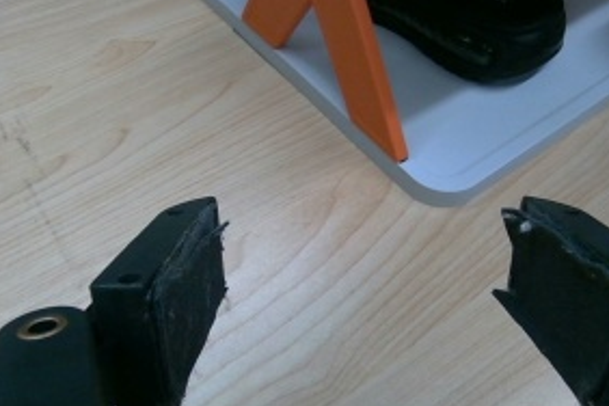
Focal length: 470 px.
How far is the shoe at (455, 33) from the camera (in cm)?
26.0
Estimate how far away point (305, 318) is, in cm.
19.5
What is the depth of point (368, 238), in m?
0.217
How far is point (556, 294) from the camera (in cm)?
9.1
